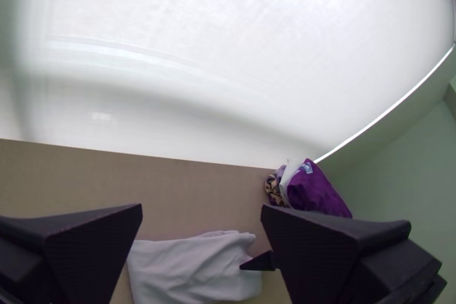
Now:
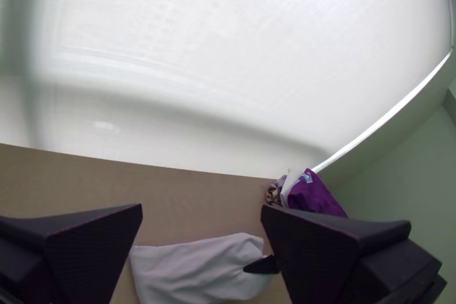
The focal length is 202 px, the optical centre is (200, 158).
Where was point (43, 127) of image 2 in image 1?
[35, 119]
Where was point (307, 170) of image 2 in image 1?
[307, 160]
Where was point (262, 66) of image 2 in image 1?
[261, 53]
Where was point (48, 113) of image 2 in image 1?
[39, 105]
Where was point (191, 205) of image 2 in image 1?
[187, 197]
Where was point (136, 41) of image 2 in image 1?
[128, 26]
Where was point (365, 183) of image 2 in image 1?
[364, 174]
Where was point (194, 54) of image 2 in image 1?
[189, 39]
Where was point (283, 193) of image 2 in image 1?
[282, 184]
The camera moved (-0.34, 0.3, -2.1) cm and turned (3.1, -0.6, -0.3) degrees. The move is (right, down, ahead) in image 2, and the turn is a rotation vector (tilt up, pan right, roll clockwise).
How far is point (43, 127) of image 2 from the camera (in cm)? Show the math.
In image 1: (35, 119)
Lens distortion: too large to triangulate
Depth ≈ 42.1 cm
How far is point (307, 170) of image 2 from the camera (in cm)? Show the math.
In image 1: (307, 160)
Lens distortion: too large to triangulate
Depth ≈ 68.1 cm
